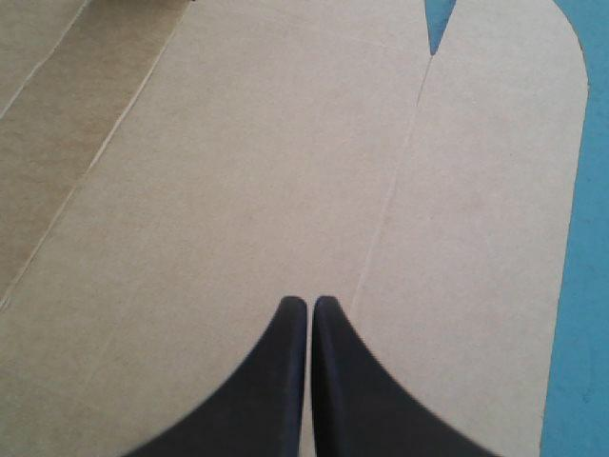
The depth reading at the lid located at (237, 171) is 12 in.
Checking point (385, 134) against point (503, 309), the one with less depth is point (503, 309).
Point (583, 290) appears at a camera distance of 10 in.
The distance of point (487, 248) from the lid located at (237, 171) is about 6 in.
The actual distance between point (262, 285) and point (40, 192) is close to 6 in.
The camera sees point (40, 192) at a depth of 12 in.
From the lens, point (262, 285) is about 10 in away.
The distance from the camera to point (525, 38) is 13 in.
